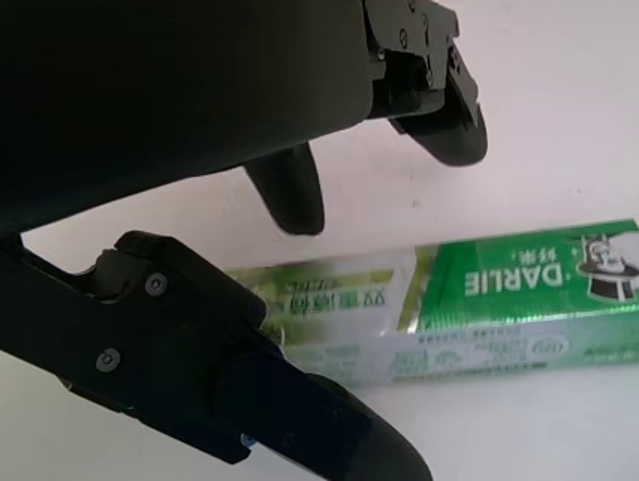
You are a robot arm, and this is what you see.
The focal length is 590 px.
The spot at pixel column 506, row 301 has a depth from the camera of 160 millimetres.
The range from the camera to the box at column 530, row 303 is 158 millimetres.
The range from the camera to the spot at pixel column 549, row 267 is 164 millimetres.
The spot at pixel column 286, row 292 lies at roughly 175 millimetres from the camera.
